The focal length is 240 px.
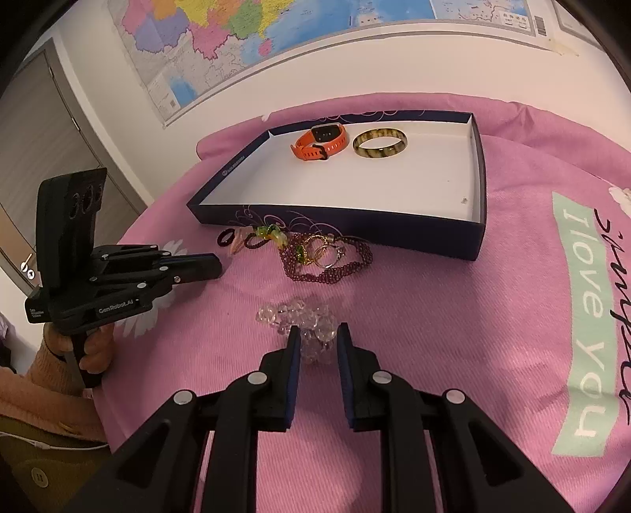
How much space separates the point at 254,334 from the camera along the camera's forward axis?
0.492 feet

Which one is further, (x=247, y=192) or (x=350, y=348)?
(x=247, y=192)

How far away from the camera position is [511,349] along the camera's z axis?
89 millimetres

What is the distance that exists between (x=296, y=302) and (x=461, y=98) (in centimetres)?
31.9

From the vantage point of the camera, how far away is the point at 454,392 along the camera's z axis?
0.064 meters

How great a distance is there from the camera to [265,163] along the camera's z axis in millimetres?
308

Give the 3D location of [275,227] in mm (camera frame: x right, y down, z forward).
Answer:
(-34, -38, 195)

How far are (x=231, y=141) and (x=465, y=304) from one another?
1.791ft

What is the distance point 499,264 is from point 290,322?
0.136 m

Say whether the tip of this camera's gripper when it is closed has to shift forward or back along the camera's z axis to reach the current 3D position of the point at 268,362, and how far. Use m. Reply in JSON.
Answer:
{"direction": "back", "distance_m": 0.040}

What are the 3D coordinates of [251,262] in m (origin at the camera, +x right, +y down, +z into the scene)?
(-0.054, -0.009, 0.195)

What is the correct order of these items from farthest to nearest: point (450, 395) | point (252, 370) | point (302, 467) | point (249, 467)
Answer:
point (252, 370) → point (302, 467) → point (450, 395) → point (249, 467)

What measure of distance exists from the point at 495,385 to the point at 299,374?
0.337 feet

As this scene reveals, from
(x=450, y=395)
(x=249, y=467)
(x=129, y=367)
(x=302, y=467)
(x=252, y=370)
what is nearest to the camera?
(x=249, y=467)

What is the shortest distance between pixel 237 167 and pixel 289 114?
16.0 cm

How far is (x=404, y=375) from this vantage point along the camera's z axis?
0.345ft

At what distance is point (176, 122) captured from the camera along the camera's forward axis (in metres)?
0.528

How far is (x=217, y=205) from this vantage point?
217 millimetres

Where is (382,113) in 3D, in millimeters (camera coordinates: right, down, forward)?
(78, -190, 236)

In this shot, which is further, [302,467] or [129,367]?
[129,367]

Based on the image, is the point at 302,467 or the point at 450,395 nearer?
the point at 450,395

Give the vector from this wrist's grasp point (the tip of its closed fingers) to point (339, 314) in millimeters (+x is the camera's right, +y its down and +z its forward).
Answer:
(12, -12, 10)

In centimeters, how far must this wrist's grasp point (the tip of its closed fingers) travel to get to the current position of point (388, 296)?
4.6

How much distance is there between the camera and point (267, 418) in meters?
0.063

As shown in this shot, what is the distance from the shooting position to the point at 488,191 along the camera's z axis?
0.156 m

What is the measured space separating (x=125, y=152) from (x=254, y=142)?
1163 mm

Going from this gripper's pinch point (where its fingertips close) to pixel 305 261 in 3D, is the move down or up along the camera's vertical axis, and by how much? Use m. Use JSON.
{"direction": "up", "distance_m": 0.045}
